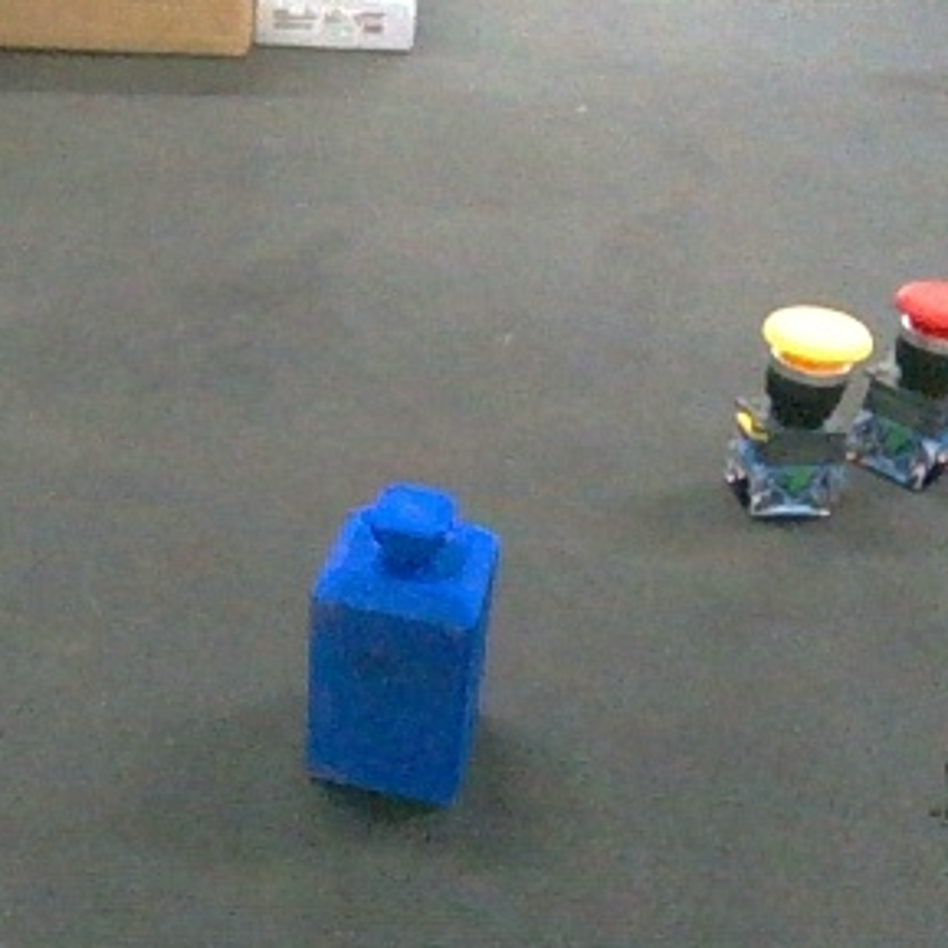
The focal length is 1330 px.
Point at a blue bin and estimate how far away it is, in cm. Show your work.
Pixel: (401, 605)
Edges: (314, 628), (483, 652)
Apparent span = sqrt((483 - 314)^2 + (652 - 628)^2) = 171 px
True span: about 4.7 cm
Depth = focal length * true span / apparent span = 1330 * 4.7 / 171 = 36.6 cm
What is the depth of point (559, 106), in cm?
103.9
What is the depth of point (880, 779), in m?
0.41
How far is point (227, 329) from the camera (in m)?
0.68
